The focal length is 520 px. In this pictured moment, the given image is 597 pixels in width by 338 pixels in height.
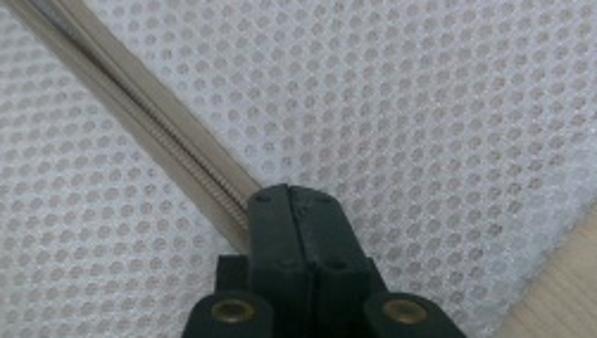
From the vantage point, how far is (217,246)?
11.1 centimetres

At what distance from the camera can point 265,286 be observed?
7.5 centimetres

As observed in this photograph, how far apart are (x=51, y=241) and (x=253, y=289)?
0.061m

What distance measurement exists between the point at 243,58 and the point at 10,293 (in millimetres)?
75

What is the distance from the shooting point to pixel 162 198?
0.114 m

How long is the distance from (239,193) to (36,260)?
4.8 centimetres

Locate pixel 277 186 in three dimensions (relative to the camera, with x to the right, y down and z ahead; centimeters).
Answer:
(-0.5, 0.4, 11.0)

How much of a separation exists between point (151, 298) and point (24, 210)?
3.6cm

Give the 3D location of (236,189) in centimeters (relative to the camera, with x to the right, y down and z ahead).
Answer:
(-1.4, 0.5, 11.4)

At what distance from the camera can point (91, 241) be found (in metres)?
0.111

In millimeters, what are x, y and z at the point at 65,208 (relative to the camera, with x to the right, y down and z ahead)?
(-53, 9, 113)

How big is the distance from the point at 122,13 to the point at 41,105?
0.029 meters

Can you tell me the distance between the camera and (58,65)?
12.0cm

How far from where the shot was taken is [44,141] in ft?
0.380

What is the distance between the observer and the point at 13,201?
0.113m

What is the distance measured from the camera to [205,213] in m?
0.113

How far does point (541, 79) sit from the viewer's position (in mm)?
120

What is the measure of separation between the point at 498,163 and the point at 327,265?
57 mm
